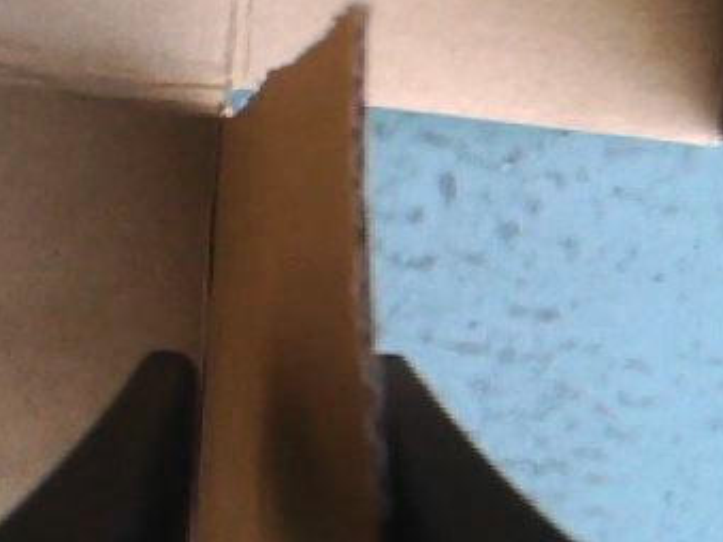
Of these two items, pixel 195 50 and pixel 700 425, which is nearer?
pixel 195 50

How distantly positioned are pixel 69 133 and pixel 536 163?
0.088 metres

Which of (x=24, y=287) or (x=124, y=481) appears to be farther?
(x=24, y=287)

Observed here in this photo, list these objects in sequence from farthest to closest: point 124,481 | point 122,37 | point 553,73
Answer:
point 553,73 → point 122,37 → point 124,481

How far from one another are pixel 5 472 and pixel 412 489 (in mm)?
97

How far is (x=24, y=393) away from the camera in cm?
16.6

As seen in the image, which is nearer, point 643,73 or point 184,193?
point 184,193

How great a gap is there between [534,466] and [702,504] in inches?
1.73

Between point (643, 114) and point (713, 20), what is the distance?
0.077 ft

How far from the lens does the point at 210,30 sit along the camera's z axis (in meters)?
0.166

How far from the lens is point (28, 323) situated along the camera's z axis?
16.3cm

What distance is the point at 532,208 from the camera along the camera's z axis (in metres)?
0.201

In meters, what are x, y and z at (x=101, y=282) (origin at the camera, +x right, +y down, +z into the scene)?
(-0.042, 0.002, 0.167)

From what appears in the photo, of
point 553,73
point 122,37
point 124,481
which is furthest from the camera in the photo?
point 553,73

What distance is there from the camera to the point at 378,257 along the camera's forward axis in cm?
18.9

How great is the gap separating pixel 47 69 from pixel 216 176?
0.032m

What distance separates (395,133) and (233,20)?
0.119 ft

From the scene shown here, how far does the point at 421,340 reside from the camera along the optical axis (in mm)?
197

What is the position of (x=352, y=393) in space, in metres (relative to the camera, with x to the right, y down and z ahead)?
(-0.001, 0.011, 0.097)

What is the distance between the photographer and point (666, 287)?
21.9 centimetres

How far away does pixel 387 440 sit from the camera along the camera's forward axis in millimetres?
101

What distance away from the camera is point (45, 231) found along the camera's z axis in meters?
0.161

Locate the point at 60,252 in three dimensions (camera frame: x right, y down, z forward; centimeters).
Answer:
(-4.7, -0.3, 16.3)
